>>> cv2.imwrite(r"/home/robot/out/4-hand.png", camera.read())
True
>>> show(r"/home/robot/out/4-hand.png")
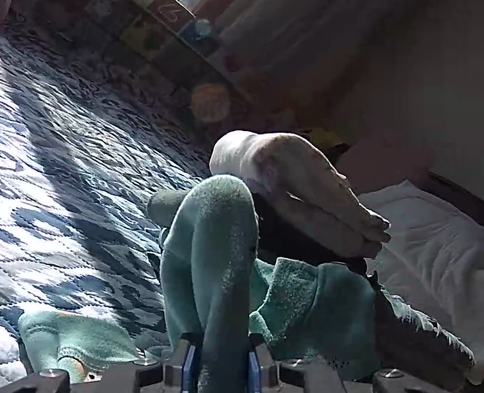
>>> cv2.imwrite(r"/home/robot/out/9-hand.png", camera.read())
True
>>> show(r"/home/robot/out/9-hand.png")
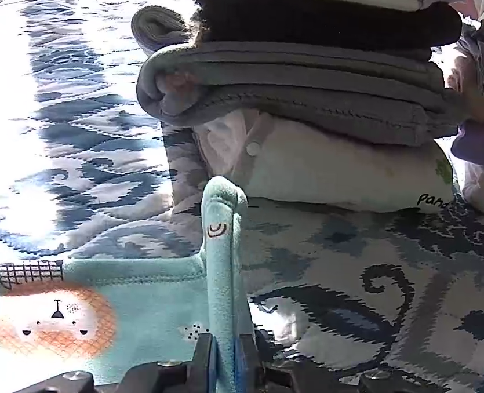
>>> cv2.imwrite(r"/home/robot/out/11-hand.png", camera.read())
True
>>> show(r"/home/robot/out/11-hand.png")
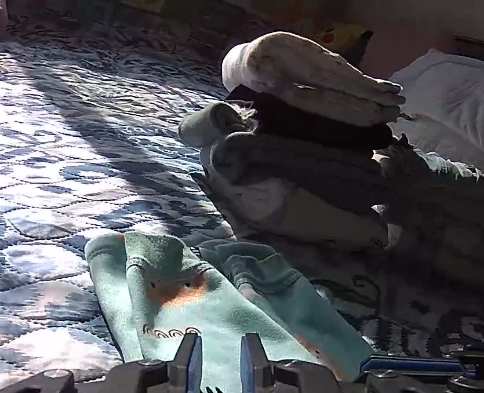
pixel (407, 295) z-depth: 47.2 centimeters
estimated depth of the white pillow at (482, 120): 93.5 centimeters
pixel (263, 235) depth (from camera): 46.6 centimeters
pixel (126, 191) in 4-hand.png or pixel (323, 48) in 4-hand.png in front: pixel (126, 191) in 4-hand.png
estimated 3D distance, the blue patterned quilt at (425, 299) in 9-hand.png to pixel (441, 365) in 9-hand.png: 5.0 centimeters
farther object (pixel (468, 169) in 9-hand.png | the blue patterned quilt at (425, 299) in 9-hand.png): pixel (468, 169) in 9-hand.png
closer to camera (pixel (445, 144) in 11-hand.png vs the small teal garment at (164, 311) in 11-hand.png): the small teal garment at (164, 311) in 11-hand.png
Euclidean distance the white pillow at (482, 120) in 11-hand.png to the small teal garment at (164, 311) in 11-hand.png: 96.8 centimeters
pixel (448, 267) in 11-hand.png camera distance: 57.6 centimeters
